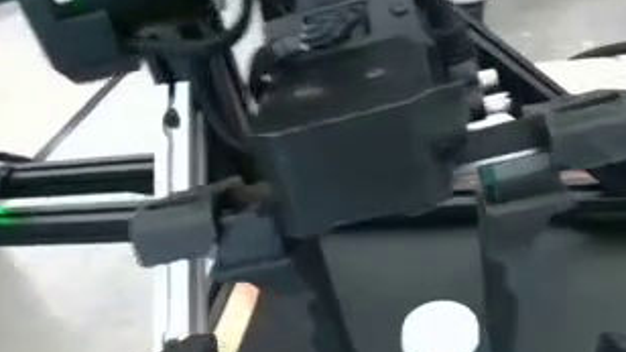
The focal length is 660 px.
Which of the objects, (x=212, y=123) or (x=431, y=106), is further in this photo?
(x=212, y=123)

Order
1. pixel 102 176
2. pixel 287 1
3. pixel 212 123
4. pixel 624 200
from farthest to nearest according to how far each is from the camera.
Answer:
pixel 102 176 → pixel 212 123 → pixel 624 200 → pixel 287 1

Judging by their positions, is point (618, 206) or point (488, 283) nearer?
point (488, 283)

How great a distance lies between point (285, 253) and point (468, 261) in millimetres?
136

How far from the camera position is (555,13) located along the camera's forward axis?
2.47 meters

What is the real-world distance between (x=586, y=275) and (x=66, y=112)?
2685mm

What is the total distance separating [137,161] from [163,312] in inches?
6.70

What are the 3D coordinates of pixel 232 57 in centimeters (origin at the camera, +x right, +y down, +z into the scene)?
(-4.1, -6.0, 35.1)

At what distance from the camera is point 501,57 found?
0.29 metres

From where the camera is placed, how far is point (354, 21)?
0.660 ft

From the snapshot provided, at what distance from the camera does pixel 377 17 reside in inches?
7.88

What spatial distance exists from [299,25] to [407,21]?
0.03m

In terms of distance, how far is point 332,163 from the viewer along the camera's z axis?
165mm

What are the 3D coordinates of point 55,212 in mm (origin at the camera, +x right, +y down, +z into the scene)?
(-175, 26, 455)

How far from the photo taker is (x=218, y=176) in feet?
1.22

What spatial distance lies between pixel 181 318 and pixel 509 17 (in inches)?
96.26

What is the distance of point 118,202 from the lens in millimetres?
441

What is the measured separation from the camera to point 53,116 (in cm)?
272.0

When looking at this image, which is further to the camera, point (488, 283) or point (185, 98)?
point (185, 98)

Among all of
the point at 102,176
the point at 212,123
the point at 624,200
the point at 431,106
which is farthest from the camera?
the point at 102,176

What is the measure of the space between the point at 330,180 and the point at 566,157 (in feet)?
0.29

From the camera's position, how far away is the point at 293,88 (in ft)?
0.60

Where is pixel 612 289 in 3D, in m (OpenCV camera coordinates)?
(0.140, 0.053, 0.295)
